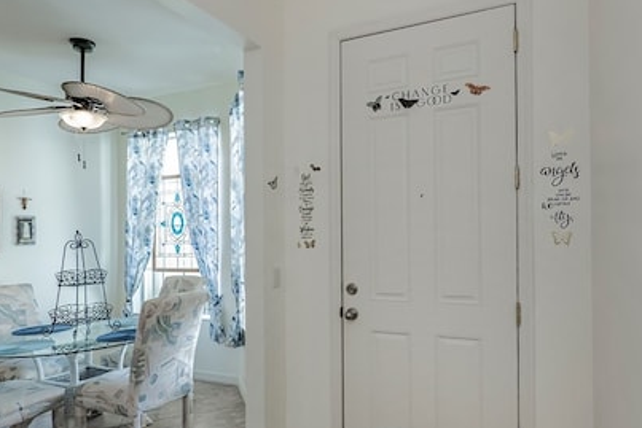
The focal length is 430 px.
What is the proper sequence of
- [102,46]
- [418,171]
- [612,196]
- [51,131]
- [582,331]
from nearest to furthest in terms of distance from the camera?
[612,196], [582,331], [418,171], [102,46], [51,131]

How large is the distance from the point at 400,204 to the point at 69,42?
2.89 m

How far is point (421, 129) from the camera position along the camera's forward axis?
2198mm

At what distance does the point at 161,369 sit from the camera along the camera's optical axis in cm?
266

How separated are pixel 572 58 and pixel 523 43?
0.23 m

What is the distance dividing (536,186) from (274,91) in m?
1.51

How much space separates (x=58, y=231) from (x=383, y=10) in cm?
393

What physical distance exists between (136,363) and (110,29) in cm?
234

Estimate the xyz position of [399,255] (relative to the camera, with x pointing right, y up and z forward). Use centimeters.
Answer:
(43, -22, 223)

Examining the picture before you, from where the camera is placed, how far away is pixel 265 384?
235 cm

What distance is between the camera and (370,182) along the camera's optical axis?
2315mm

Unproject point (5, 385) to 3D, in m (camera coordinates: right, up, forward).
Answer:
(-1.97, -1.09, 2.80)

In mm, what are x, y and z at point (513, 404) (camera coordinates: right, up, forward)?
(923, -911, 1925)

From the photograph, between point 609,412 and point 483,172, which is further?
point 483,172

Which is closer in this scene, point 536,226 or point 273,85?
point 536,226

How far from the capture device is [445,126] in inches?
84.3

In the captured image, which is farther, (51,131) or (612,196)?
(51,131)

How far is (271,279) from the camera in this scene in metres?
2.42

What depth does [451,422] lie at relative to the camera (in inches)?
81.2

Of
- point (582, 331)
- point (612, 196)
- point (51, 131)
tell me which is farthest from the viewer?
point (51, 131)

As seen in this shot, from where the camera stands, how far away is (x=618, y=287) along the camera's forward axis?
1181 millimetres

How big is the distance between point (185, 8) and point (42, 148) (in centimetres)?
318

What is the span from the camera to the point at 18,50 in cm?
359
